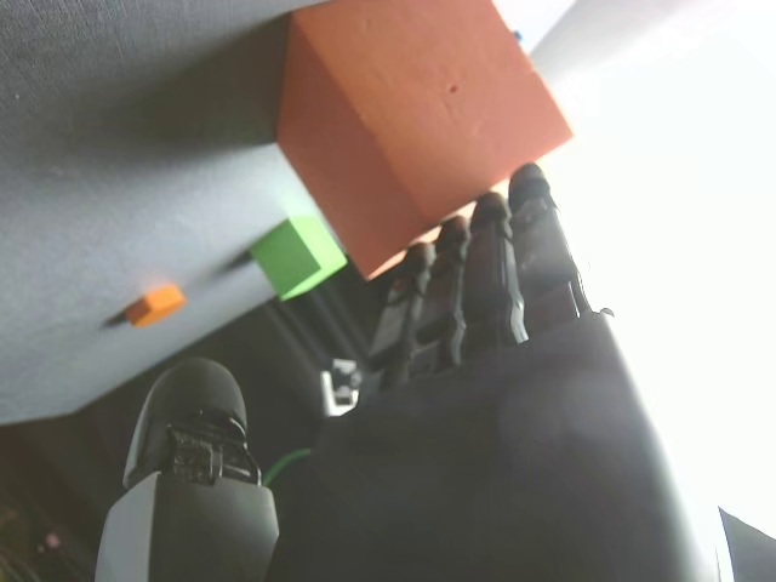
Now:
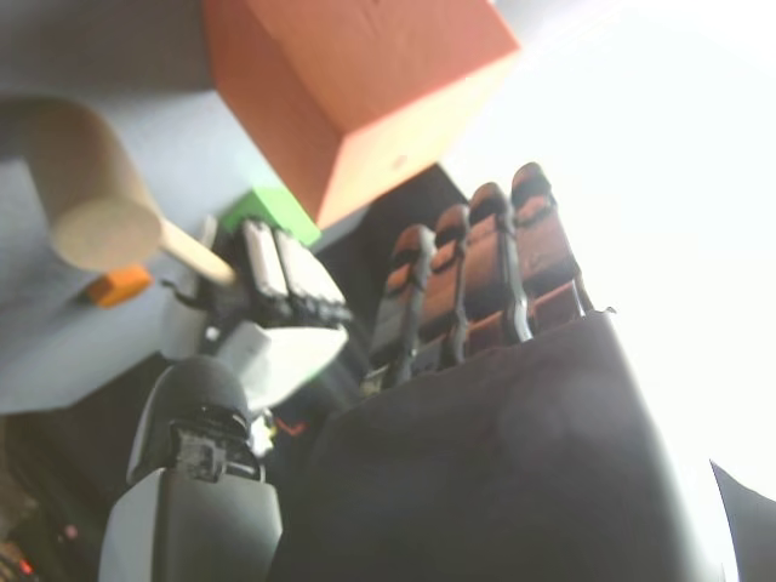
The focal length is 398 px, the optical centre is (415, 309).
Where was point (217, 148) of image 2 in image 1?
[268, 187]
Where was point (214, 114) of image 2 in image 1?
[269, 161]
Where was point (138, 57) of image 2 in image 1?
[225, 120]
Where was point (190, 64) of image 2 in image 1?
[265, 123]
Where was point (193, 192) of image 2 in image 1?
[238, 224]
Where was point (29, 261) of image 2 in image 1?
[85, 289]
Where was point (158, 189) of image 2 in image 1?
[210, 224]
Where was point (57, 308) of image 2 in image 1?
[95, 327]
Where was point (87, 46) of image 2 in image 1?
[188, 114]
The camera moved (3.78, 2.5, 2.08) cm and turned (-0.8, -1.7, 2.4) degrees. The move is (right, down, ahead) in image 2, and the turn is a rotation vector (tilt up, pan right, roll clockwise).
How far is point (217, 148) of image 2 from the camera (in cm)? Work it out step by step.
In image 1: (268, 187)
Lens distortion: small
With the camera's turn undone = (268, 187) rotated by (0.8, 1.7, -2.4) degrees = (276, 188)
Disparity in x = 276 - 217 = 59 px
Pixels from centre = 276 - 415 = -139 px
Depth = (focal length · move right - pixels from centre · move ahead) / disparity = (398 · 3.78 - (-139) · 2.08) / 59 = (1504.44 - (-289.12)) / 59 = 1793.56 / 59 = 30.4 cm
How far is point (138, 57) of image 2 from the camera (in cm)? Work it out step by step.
In image 1: (225, 120)
Lens distortion: small
With the camera's turn undone = (225, 120) rotated by (0.8, 1.7, -2.4) degrees = (230, 124)
Disparity in x = 230 - 138 = 92 px
Pixels from centre = 230 - 415 = -185 px
Depth = (focal length · move right - pixels from centre · move ahead) / disparity = (398 · 3.78 - (-185) · 2.08) / 92 = (1504.44 - (-384.8)) / 92 = 1889.24 / 92 = 20.5 cm
